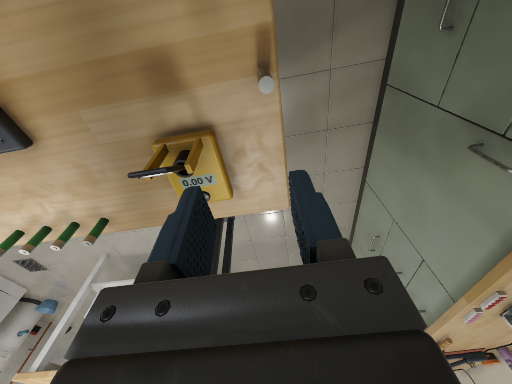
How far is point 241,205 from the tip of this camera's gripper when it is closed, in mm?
210

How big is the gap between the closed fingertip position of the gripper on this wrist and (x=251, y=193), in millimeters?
192

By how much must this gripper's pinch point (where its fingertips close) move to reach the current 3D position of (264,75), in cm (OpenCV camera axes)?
(1.2, -10.8, 4.8)

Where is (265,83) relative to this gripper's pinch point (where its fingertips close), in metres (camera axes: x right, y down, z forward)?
(0.012, -0.101, 0.047)

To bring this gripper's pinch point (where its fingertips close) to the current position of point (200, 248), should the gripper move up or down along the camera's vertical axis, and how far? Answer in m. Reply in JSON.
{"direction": "down", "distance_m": 0.024}

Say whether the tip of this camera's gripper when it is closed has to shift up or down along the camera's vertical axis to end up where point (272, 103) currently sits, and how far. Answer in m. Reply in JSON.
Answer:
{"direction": "up", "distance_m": 0.109}

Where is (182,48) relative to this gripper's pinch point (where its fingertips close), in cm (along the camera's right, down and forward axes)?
(-6.8, -14.8, 7.1)

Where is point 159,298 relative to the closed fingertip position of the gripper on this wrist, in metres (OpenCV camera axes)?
(-0.026, 0.027, -0.067)

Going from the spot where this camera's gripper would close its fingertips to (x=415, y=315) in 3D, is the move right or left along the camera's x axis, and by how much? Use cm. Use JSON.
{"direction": "right", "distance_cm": 4.3}

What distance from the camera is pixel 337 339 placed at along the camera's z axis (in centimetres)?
4.8

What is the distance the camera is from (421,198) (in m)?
0.805

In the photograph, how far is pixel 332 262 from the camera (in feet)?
0.208

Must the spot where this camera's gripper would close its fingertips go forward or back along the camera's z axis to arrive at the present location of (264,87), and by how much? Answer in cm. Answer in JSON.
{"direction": "forward", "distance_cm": 4.9}

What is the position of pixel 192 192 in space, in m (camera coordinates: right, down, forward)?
(-0.036, 0.000, 0.117)

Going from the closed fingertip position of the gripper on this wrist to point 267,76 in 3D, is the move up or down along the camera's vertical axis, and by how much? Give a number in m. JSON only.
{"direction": "up", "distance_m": 0.106}

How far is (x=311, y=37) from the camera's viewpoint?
89.0 centimetres

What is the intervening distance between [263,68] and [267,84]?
3.8 centimetres

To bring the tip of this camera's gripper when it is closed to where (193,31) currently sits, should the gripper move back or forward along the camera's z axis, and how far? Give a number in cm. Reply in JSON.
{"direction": "forward", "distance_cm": 6.3}
